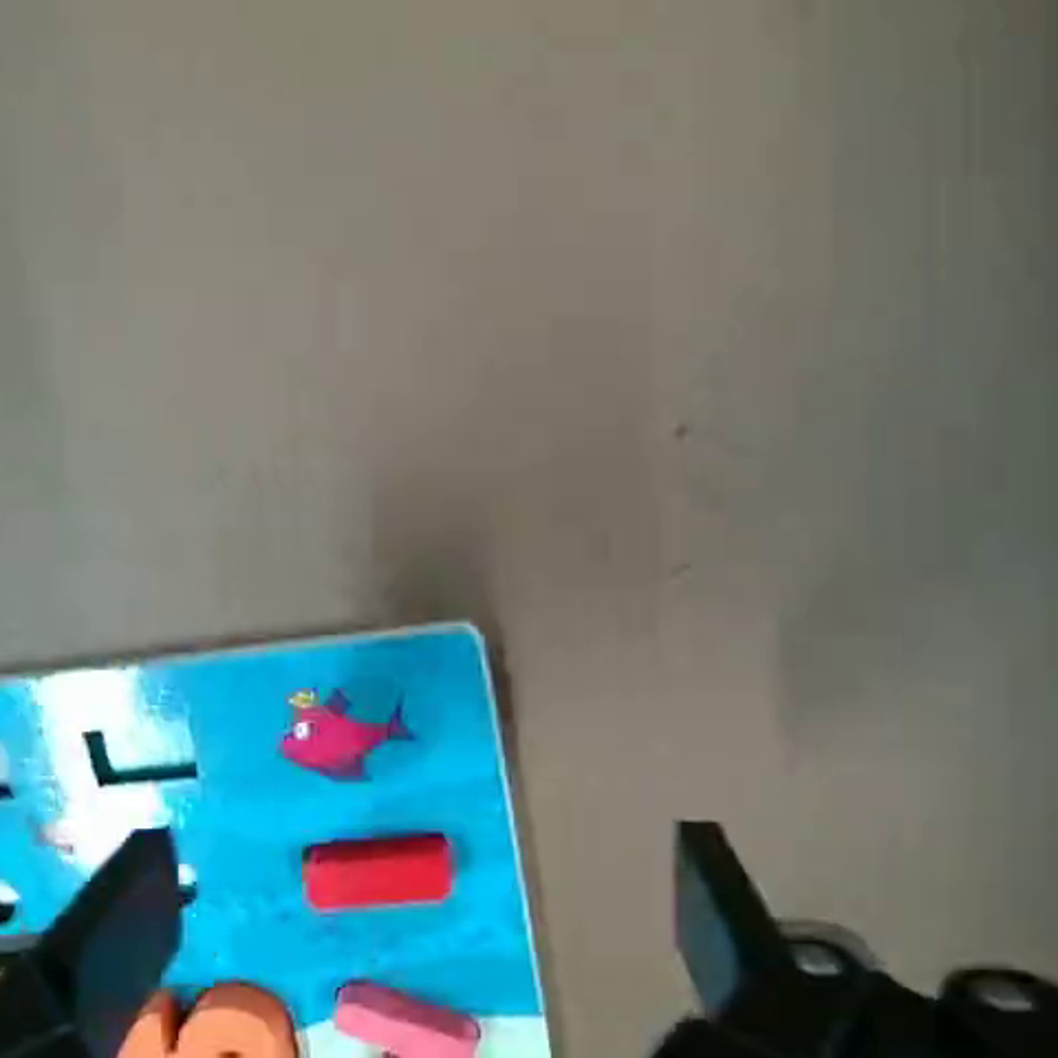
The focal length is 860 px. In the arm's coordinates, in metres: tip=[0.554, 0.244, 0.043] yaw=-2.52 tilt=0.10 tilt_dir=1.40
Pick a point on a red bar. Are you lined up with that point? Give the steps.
Red bar: pixel (375, 869)
Spot straight below the gripper: (452, 759)
Offset right in the image ≈ -0.016 m
Offset up in the image ≈ -0.023 m
Image right, in the arm's axes = (cos(yaw), sin(yaw)) = (cos(-2.52), sin(-2.52)) = (-0.813, -0.582)
Image up, in the arm's axes = (-sin(yaw), cos(yaw)) = (0.582, -0.813)
Move = offset right × image right + offset up × image up = -0.016 × (-0.813, -0.582) + (-0.023) × (0.582, -0.813) = (0.000, 0.028) m
Target = tip + move = (0.554, 0.244) + (0.000, 0.028) = (0.554, 0.272) m
Distance to move = √(0.000² + 0.028²) = 0.028 m
Lined up (within 0.02 m)? 0.028 ≥ 0.02, so no
